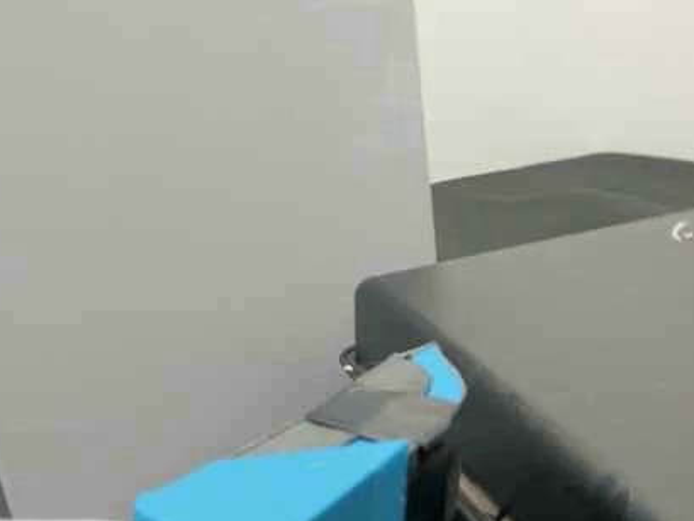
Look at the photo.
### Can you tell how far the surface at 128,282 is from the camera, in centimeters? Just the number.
37.5

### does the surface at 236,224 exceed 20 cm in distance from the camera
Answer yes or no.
yes

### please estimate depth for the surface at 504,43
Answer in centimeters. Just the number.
120.2

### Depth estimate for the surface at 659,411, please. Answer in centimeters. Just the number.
23.5

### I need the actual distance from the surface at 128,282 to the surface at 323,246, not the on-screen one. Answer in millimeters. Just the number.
105

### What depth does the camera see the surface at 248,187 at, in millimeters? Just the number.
390

